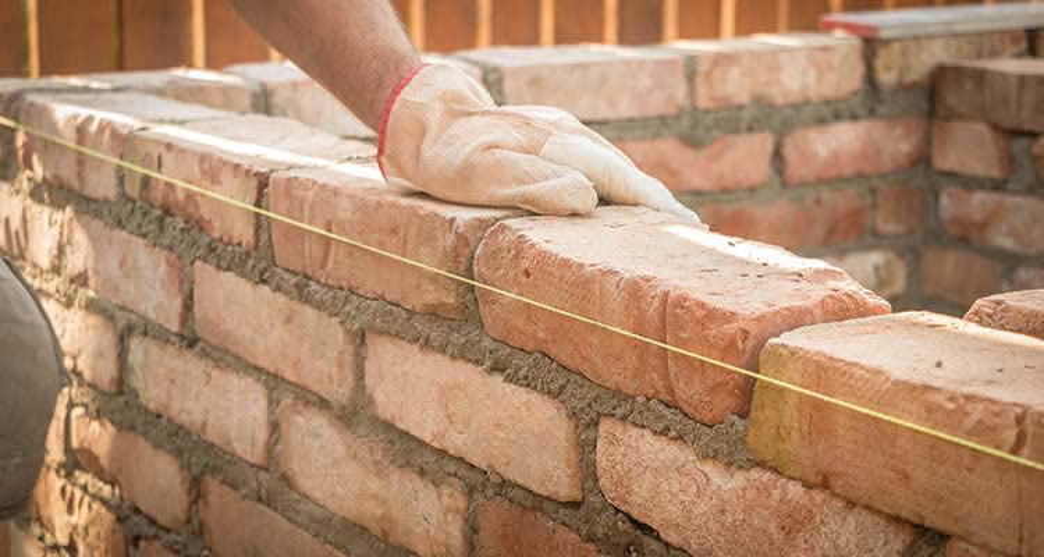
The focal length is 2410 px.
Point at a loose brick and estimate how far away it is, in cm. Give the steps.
Pixel: (656, 300)
Edge pixels: (478, 277), (887, 311)
Size in pixels = sqrt((887 - 478)^2 + (311 - 277)^2) = 410 px
Real size ≈ 19.8 cm
Distance = focal length * real size / size in pixels = 2410 * 19.8 / 410 = 116.4 cm
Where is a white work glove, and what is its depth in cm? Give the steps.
Pixel: (503, 151)
Edge pixels: (383, 120), (698, 217)
Size in pixels = sqrt((698 - 383)^2 + (217 - 120)^2) = 330 px
Real size ≈ 17.7 cm
Distance = focal length * real size / size in pixels = 2410 * 17.7 / 330 = 129.3 cm
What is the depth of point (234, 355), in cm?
146.0
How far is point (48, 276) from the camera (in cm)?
166.0
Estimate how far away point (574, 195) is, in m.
1.26
